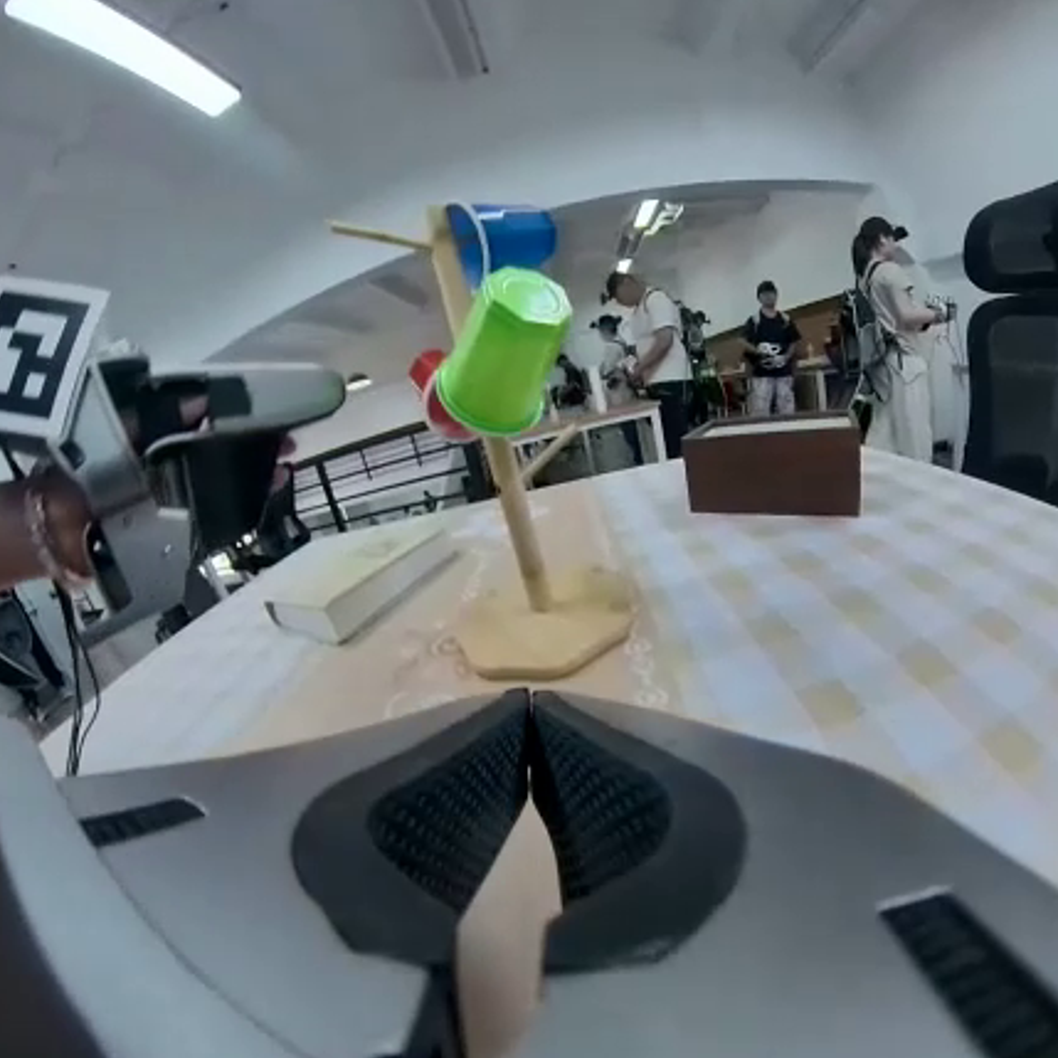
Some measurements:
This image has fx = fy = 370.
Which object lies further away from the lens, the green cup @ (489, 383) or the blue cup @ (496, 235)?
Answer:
the blue cup
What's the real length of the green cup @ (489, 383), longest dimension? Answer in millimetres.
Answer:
96 mm
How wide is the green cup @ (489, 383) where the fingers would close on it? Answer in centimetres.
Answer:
5.1 cm
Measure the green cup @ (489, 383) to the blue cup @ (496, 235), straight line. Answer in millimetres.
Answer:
132 mm
